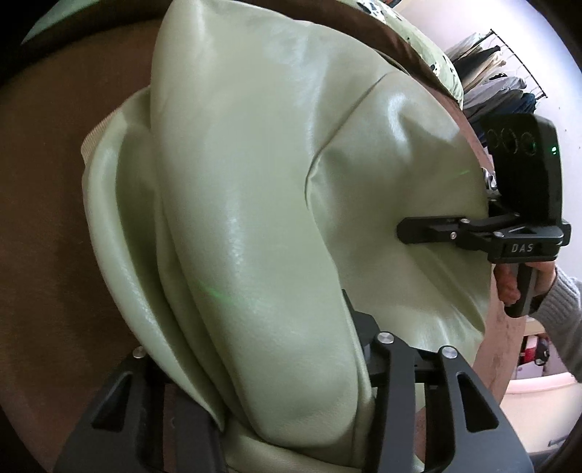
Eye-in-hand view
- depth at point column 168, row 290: 0.062 meters
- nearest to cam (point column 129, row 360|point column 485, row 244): point column 129, row 360
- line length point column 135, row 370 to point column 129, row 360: 0.007 meters
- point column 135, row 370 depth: 0.055 meters
